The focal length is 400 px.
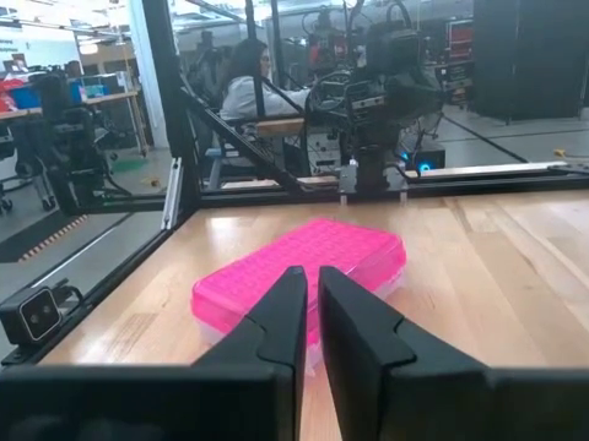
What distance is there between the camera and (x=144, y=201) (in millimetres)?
834

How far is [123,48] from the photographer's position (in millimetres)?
5035

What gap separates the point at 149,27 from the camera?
69.1cm

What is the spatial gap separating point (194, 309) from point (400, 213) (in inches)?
16.43

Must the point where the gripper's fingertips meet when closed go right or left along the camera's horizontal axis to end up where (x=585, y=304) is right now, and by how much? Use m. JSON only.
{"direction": "right", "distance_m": 0.276}

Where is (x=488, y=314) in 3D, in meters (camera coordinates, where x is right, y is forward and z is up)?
(0.189, 0.396, -0.091)

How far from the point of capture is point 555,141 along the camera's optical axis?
153.99 inches

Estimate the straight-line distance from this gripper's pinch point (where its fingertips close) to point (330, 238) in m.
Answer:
0.340

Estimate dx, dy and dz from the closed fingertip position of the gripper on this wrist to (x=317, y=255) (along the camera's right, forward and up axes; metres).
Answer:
(0.017, 0.301, -0.018)

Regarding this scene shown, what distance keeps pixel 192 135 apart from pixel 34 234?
3.164 metres

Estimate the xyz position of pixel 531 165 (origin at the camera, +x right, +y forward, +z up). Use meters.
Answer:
(0.458, 0.788, 0.105)

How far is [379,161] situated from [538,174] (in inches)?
11.30

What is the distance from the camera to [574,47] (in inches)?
173.88

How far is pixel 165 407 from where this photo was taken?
3.4 centimetres

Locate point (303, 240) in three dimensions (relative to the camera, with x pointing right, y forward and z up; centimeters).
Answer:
(1.0, 44.7, -2.2)

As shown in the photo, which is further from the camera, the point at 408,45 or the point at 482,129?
the point at 482,129

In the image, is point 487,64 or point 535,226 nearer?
point 535,226

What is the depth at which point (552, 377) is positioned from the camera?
0.122 feet

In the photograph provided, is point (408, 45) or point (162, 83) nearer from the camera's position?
point (408, 45)

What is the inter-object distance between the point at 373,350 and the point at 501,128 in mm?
5337

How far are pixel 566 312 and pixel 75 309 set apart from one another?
0.530m

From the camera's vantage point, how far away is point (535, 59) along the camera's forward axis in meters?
4.579

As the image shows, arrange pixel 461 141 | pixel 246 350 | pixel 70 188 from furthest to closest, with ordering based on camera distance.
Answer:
pixel 461 141, pixel 70 188, pixel 246 350

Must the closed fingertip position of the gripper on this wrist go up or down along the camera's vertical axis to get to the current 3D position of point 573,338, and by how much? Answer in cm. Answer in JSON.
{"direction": "down", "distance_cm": 8.4}

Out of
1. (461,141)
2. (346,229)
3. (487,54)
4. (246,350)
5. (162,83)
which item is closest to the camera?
(246,350)

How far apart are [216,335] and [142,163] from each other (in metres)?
4.717

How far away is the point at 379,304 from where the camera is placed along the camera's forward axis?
8.1 centimetres
